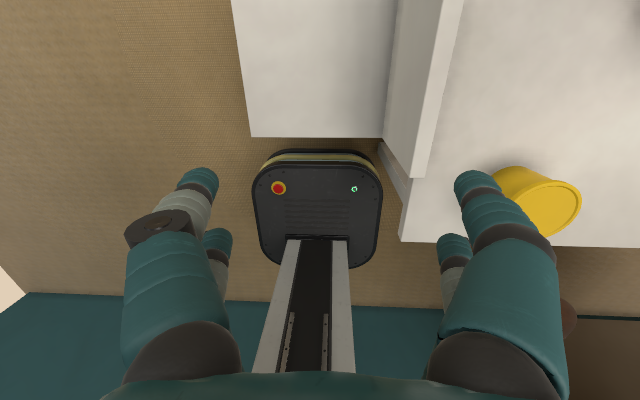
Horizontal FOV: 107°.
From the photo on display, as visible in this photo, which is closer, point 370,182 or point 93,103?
point 370,182

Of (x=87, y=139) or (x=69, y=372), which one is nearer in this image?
(x=87, y=139)

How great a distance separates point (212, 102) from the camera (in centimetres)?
88.3

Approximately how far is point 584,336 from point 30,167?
9.047 feet

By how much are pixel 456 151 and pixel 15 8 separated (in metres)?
1.393

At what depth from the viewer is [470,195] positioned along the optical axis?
3.75 inches

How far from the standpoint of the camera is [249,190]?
1058mm

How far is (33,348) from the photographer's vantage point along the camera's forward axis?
3.930 feet

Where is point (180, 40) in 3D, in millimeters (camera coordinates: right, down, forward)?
(-467, -534, 792)

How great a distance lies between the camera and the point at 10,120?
3.150 ft

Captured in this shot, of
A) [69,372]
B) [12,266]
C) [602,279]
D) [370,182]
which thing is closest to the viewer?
[370,182]

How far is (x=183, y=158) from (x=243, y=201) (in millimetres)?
303

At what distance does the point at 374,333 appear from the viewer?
49.15 inches

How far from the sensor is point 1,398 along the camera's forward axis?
101.6cm

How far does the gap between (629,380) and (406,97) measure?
5.399 feet

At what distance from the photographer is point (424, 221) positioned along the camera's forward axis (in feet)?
1.562

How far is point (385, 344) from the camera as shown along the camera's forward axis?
1.198m

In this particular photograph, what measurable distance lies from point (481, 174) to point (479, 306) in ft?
0.260

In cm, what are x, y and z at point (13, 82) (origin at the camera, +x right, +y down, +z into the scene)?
(-114.8, -44.0, 88.7)

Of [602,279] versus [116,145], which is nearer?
[116,145]

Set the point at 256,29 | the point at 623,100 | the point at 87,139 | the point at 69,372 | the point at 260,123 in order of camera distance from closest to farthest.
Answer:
the point at 623,100 → the point at 256,29 → the point at 260,123 → the point at 87,139 → the point at 69,372

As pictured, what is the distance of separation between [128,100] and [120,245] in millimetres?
798

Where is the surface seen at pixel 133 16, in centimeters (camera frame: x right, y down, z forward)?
(-60.4, -59.4, 76.7)
